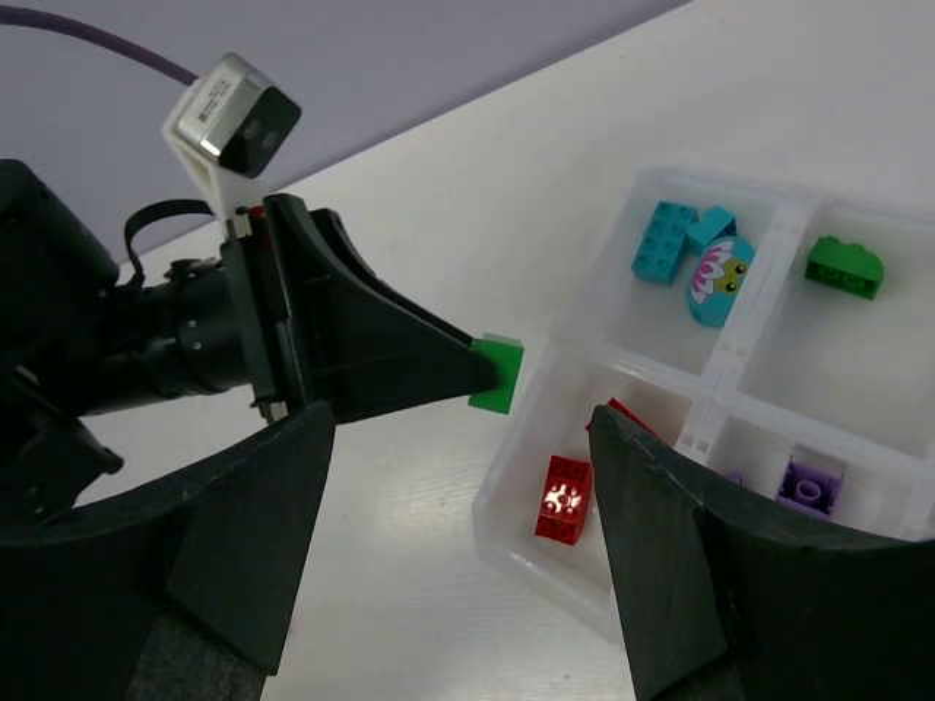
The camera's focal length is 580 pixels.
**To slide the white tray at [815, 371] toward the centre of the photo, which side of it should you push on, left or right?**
Right

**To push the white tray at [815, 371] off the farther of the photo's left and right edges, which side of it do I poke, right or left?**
Right

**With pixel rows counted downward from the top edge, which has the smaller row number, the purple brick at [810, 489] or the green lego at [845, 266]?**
The green lego

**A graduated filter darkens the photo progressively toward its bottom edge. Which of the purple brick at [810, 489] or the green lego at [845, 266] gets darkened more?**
The purple brick

